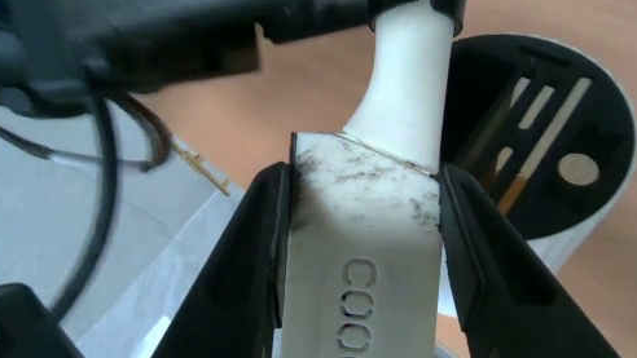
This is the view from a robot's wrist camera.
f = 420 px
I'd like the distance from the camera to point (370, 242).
11.9 cm
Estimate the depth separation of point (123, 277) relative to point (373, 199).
142.1 cm
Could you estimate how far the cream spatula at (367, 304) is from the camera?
11.9 cm
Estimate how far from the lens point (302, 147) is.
12.5 cm
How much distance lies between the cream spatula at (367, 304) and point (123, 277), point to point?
162.3 cm
